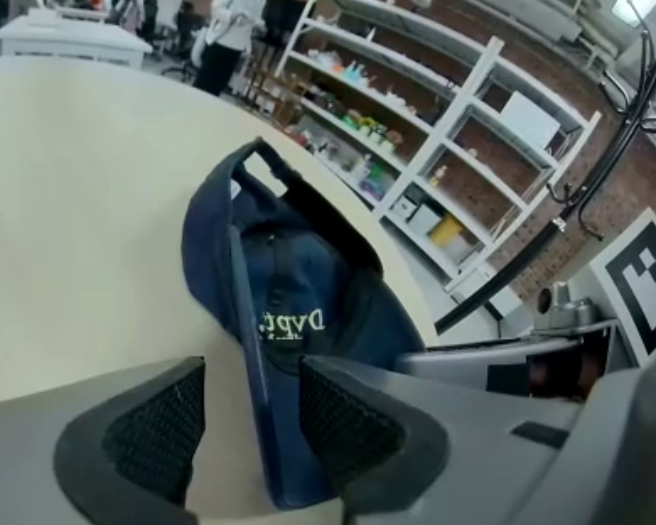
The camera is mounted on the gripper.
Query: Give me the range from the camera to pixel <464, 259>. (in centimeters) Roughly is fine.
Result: 267 cm
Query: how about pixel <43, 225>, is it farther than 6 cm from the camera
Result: yes
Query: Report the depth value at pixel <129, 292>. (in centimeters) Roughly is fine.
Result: 13 cm
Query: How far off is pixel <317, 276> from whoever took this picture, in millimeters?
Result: 209 mm
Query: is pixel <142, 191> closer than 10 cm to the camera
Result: no
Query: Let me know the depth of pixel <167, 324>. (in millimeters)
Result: 139 mm
